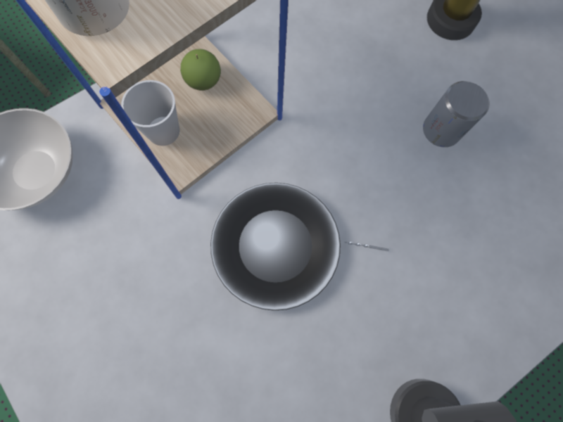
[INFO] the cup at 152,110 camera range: 720 millimetres
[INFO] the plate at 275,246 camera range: 699 millimetres
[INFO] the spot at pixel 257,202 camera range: 713 millimetres
